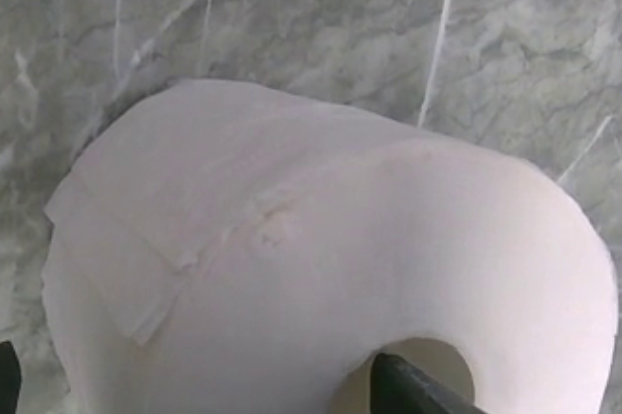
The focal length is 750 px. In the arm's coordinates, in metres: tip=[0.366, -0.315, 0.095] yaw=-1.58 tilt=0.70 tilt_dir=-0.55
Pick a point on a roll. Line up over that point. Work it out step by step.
Roll: at (281, 369)
Going straight down, the gripper lands at: (191, 366)
Offset right in the picture ~ 0.009 m
Offset up in the picture ~ 0.007 m
Picture right, in the arm's axes = (cos(yaw), sin(yaw)) = (cos(-1.58), sin(-1.58)) = (-0.009, -1.000)
Picture up, in the arm's axes = (-sin(yaw), cos(yaw)) = (1.000, -0.009)
Move = offset right * picture right + offset up * picture up = 0.009 * (-0.009, -1.000) + 0.007 * (1.000, -0.009) = (0.007, -0.009) m
Goal = tip + move = (0.366, -0.315) + (0.007, -0.009) = (0.373, -0.324) m
Length of the move = sqrt(0.007**2 + (-0.009)**2) = 0.011 m
Lined up before the move (within 0.02 m)? 0.011 < 0.02, so yes
